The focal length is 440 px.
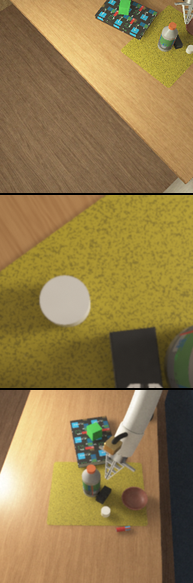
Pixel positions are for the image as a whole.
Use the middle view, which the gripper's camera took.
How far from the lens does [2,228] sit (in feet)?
1.07

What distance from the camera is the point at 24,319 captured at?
0.31 meters

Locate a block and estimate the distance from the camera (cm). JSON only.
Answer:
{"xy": [136, 362], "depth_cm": 28.5}

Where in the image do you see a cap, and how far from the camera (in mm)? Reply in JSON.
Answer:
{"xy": [65, 301], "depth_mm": 290}

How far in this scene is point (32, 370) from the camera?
0.31 metres

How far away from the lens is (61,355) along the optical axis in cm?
31.0
